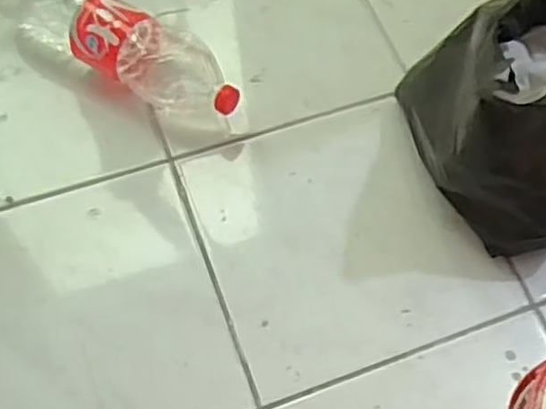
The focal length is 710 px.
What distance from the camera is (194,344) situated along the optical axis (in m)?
0.70

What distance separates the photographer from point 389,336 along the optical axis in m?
0.69

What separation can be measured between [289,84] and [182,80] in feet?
0.44

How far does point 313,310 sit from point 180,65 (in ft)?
1.00

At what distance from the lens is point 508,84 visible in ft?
1.91

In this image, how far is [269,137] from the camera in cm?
82.9

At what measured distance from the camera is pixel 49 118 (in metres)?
0.82

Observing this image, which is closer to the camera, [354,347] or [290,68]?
[354,347]

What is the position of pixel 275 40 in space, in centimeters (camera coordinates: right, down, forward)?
(0.5, -20.1, 89.7)

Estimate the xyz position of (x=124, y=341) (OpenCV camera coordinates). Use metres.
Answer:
(-0.147, 0.136, 0.708)

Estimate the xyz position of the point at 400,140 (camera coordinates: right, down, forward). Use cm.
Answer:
(14.4, -7.1, 79.5)

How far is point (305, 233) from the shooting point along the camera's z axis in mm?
751

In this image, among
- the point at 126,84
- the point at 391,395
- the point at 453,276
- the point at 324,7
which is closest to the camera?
the point at 391,395

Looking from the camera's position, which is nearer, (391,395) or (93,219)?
(391,395)

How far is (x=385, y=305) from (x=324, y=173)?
174mm

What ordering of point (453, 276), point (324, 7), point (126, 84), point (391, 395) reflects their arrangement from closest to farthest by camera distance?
point (391, 395) < point (453, 276) < point (126, 84) < point (324, 7)

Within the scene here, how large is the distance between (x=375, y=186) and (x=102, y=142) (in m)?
0.31

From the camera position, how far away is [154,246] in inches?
29.72

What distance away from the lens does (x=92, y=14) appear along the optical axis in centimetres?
79.5

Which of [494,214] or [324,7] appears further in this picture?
[324,7]

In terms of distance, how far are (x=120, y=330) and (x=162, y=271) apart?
74mm

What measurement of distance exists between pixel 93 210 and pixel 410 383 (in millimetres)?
383

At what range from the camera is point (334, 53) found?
34.70 inches
